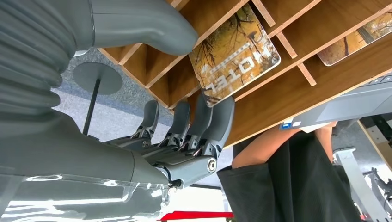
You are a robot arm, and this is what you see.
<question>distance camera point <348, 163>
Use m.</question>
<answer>3.08 m.</answer>
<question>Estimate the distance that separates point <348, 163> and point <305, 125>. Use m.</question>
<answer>3.52 m.</answer>
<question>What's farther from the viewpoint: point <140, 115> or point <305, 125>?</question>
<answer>Point <140, 115>.</answer>
